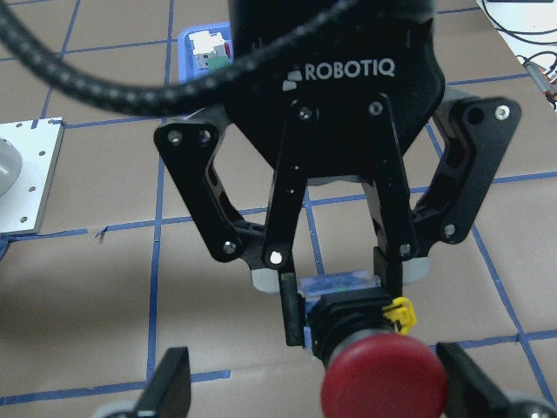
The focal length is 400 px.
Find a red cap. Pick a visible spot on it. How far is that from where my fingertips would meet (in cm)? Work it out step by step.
Where the fingertips would meet: at (310, 355), depth ≈ 16.0 cm
Red cap: at (387, 374), depth ≈ 14.5 cm
Forward = object depth - fingertip depth = 14.5 - 16.0 = -1.5 cm
Right of the fingertips ≈ 2.6 cm
Down from the fingertips ≈ 0.1 cm
Straight-line distance = sqrt(forward^2 + right^2 + down^2) = sqrt((-1.5)^2 + 2.6^2 + 0.1^2) = 3.0 cm
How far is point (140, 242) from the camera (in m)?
0.607
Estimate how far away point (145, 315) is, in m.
0.544
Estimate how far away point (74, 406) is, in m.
0.484
